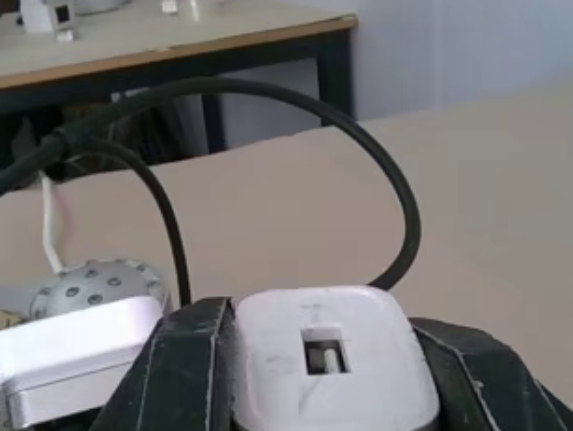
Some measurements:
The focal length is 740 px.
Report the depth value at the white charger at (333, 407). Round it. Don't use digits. eight centimetres
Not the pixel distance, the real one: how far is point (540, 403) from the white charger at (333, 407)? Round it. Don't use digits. two centimetres
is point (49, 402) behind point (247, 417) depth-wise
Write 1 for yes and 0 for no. 1
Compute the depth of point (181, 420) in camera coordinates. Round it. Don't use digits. seven centimetres
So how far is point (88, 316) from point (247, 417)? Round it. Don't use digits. thirteen centimetres
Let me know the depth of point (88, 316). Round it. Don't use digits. twenty centimetres
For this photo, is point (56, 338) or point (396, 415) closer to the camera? point (396, 415)
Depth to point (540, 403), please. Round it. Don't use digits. seven centimetres
